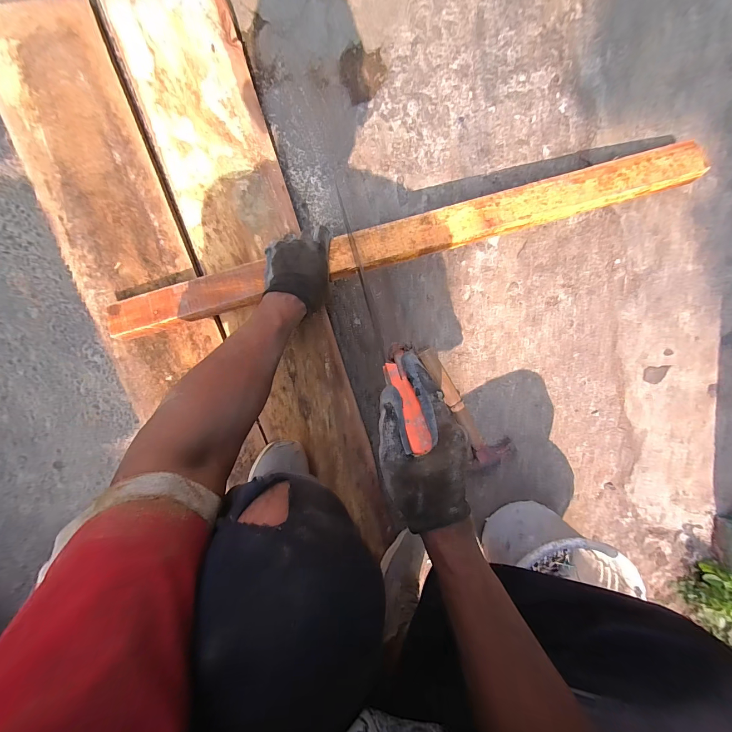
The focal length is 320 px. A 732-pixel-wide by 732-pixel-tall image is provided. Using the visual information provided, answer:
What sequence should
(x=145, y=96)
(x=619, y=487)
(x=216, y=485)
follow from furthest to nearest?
(x=619, y=487)
(x=145, y=96)
(x=216, y=485)

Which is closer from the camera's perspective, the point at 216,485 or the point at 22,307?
the point at 216,485

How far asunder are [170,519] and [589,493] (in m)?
0.759

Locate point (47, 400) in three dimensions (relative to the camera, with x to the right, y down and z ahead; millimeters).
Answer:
(-541, 59, 545)

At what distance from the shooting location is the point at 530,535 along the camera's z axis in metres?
0.543

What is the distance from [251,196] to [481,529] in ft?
2.505

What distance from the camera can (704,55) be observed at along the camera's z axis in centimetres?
48.2

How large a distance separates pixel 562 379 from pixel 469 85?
21.05 inches

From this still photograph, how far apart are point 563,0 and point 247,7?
0.491 metres

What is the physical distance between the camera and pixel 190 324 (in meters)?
0.532

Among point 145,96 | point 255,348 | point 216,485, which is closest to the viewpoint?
point 216,485

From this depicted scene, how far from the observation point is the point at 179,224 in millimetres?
510

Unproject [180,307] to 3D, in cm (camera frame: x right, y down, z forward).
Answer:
(-27.8, -8.7, 48.0)

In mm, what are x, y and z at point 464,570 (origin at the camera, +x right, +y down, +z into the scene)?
(84, 174, 273)

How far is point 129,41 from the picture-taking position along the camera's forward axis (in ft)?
1.523

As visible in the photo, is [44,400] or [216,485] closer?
[216,485]

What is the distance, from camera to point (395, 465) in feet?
0.930

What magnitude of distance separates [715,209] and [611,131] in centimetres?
21.1

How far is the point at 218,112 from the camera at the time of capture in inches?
19.26

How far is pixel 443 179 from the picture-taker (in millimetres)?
553

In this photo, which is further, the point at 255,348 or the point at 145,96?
the point at 145,96

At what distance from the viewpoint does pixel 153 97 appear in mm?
476

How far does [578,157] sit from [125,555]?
0.743 metres
